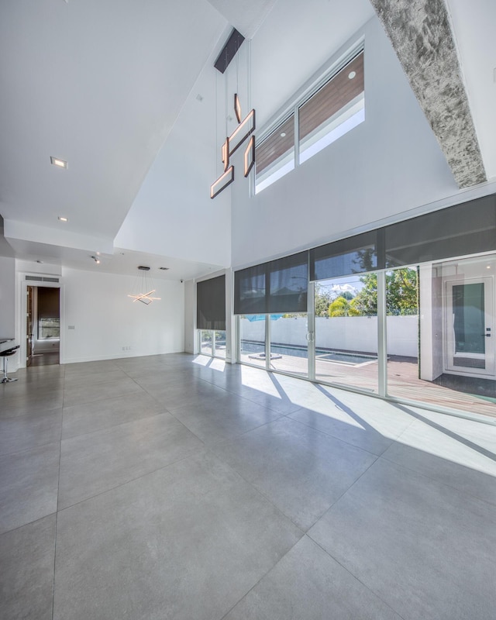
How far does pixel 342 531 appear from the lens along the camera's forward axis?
1.62 meters

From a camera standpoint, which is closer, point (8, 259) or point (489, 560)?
point (489, 560)

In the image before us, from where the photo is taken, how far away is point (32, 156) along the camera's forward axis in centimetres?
293

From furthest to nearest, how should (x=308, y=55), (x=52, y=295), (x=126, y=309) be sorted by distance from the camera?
(x=52, y=295), (x=126, y=309), (x=308, y=55)

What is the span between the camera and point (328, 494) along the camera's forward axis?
1954 mm

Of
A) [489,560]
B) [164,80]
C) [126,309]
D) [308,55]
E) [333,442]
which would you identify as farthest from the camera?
[126,309]

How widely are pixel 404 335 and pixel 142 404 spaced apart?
448 cm

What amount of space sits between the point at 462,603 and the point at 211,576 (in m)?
1.27

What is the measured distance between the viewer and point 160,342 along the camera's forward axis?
9.58 meters

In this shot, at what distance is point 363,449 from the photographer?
2.60m

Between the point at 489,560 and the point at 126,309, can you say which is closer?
the point at 489,560

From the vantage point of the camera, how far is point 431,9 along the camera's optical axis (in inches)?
50.7

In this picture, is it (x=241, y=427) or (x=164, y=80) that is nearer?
(x=164, y=80)

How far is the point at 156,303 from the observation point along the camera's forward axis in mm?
9500

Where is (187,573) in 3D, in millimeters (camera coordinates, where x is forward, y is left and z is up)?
(1338, 334, -1466)

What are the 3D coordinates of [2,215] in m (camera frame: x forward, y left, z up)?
(4.54, 4.62, 1.77)

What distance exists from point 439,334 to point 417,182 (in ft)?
7.50

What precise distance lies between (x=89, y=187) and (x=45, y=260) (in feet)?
15.3

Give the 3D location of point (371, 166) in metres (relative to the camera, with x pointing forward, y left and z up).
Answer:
(4.03, -2.07, 2.41)

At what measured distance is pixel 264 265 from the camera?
6309 millimetres

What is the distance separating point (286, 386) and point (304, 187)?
419 cm

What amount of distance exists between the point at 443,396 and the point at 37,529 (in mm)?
4828

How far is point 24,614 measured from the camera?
115 centimetres
